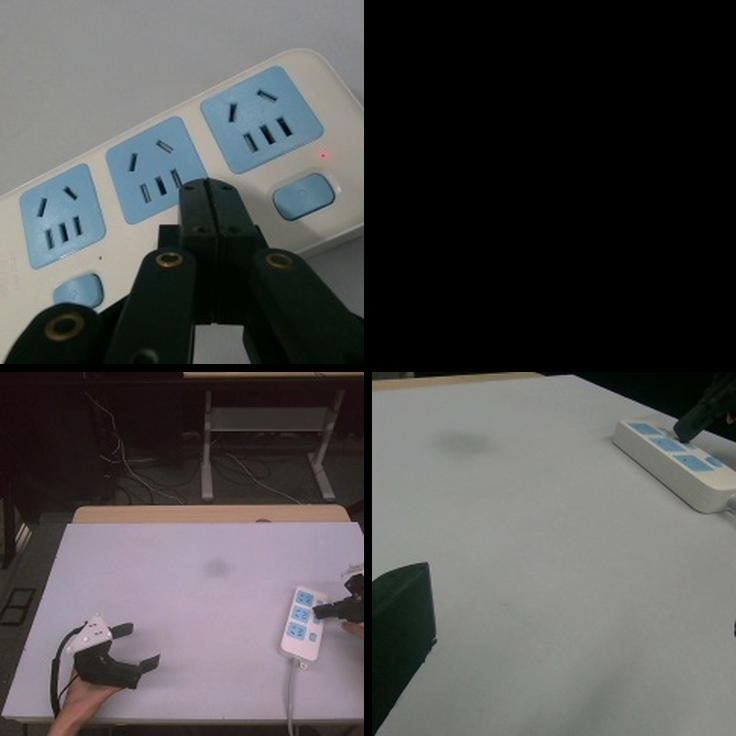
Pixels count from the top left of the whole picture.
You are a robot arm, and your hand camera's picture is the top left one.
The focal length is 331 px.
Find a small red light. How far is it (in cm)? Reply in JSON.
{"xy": [323, 156], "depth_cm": 10.6}
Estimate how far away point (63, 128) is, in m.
0.18
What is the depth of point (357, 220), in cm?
9.8
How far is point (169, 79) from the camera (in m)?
0.17
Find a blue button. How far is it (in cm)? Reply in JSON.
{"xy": [304, 196], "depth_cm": 10.4}
